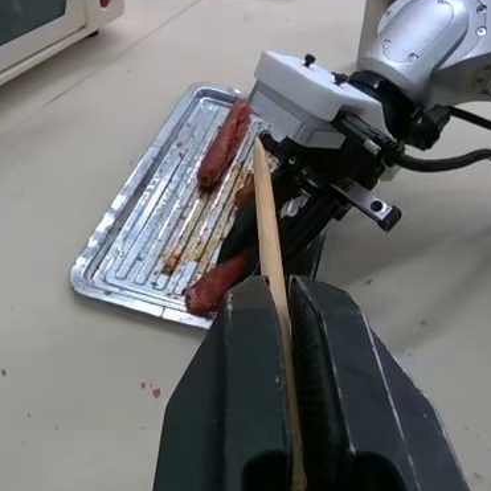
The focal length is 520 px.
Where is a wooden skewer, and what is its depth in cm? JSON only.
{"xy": [265, 204], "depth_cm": 14.9}
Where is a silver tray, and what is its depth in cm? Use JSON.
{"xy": [156, 240], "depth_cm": 31.7}
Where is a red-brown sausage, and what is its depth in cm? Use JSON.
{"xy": [204, 297], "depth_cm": 28.4}
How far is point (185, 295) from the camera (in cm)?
28.9
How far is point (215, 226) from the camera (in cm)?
33.0
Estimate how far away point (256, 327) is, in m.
0.076
